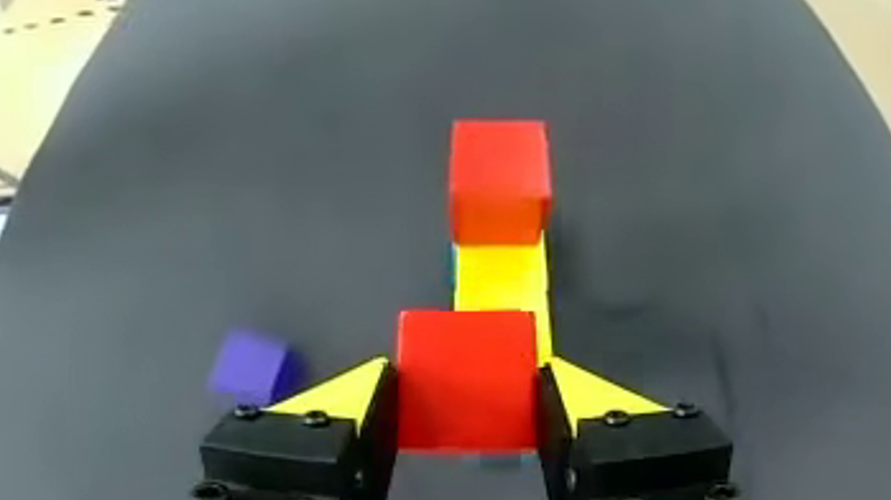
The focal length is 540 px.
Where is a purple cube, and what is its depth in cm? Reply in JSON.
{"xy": [256, 368], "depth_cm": 20.7}
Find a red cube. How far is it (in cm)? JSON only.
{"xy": [501, 156], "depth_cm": 16.7}
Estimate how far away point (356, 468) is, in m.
0.072
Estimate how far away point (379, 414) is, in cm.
8.9
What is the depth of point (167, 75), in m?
0.369
